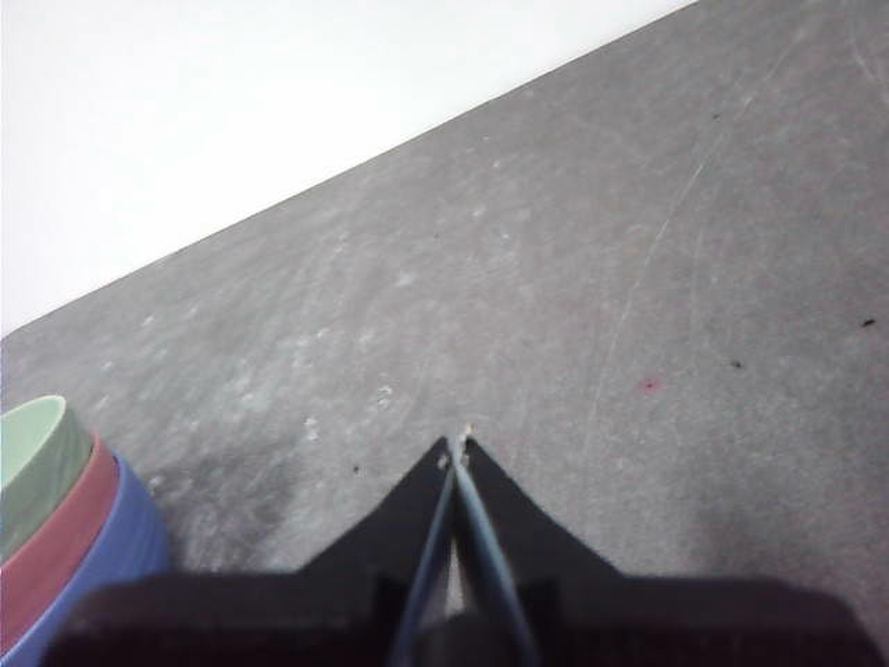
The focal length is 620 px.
State the gripper-frame displacement from the fingertips to the red bowl located at 35,573. Give it in cm.
15.8 left, then 9.8 down, then 7.2 forward

lateral offset of the green bowl located at 45,441 from the gripper fingers? Give it in cm.
17.0 left

Give me the side offset to the blue bowl located at 128,549, measured from the fingertips. Give it in cm.
14.4 left

Looking through the gripper camera, what's the vertical distance between the gripper's aim line and the blue bowl located at 128,549? Give it in cm.
11.7 down

